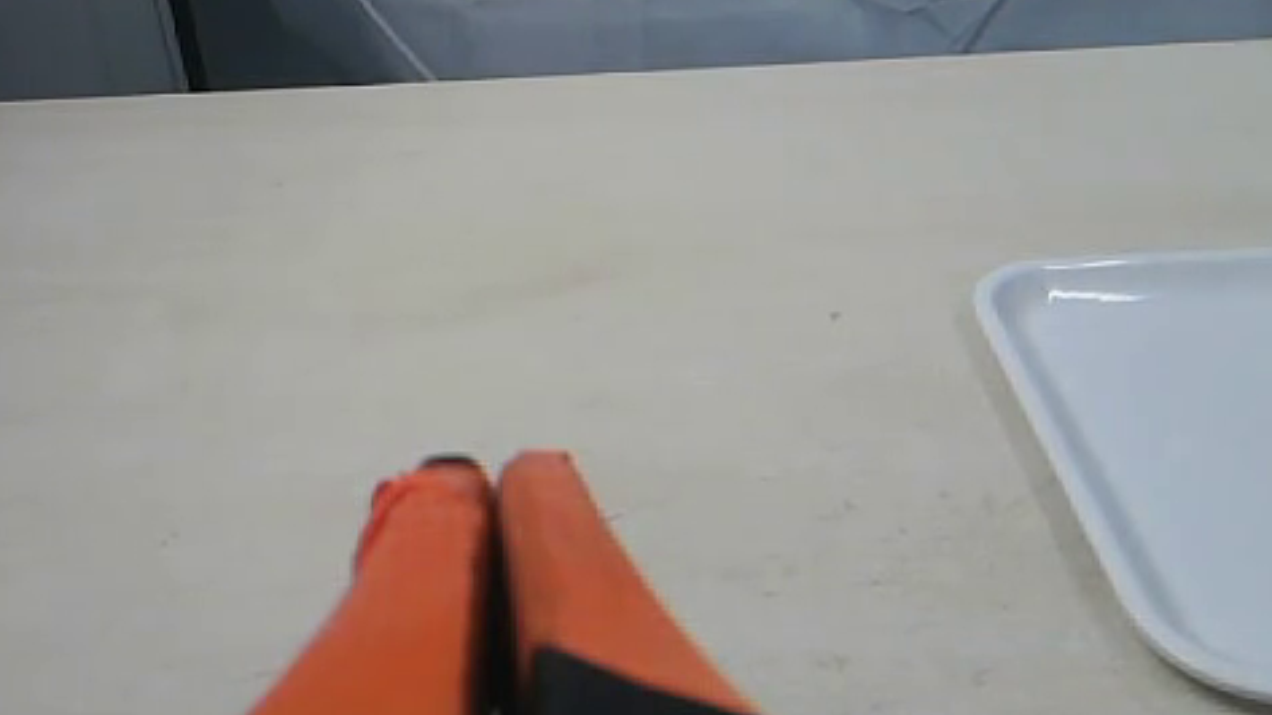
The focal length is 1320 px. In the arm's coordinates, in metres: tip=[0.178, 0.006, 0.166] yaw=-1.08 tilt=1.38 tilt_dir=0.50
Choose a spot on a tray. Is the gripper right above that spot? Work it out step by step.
Tray: at (1181, 431)
Going straight down, the gripper lands: below the image
Gap right in the image ≈ 0.215 m
Gap up in the image ≈ 0.245 m
Image right, in the arm's axes = (cos(yaw), sin(yaw)) = (cos(-1.08), sin(-1.08)) = (0.471, -0.882)
Image up, in the arm's axes = (-sin(yaw), cos(yaw)) = (0.882, 0.471)
Move = gap right × image right + gap up × image up = 0.215 × (0.471, -0.882) + 0.245 × (0.882, 0.471) = (0.317, -0.074) m
New position = tip + move = (0.178, 0.006) + (0.317, -0.074) = (0.495, -0.068) m
Length of the move = √(0.317² + (-0.074)²) = 0.326 m
Lined up (within 0.02 m)? 0.326 ≥ 0.02, so no
